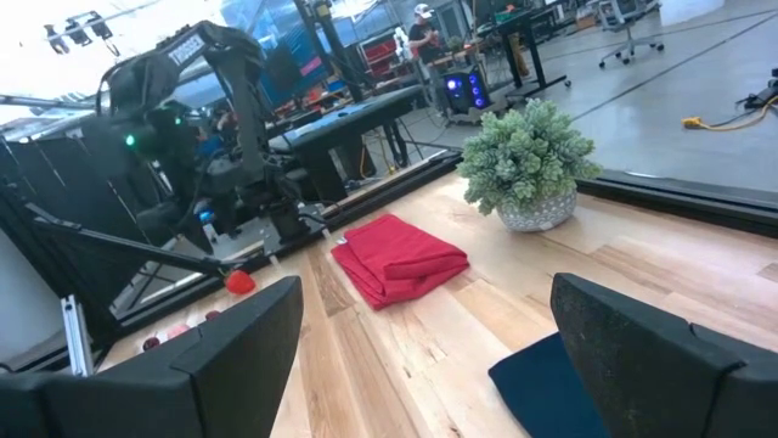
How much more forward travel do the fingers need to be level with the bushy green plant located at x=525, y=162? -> 30.1 centimetres.
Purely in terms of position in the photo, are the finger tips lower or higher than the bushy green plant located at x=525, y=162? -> Lower.
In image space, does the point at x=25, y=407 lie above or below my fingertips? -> Below.
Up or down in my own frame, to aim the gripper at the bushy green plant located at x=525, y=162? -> Down.
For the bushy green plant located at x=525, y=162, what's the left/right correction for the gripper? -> Right: 12.7 centimetres.
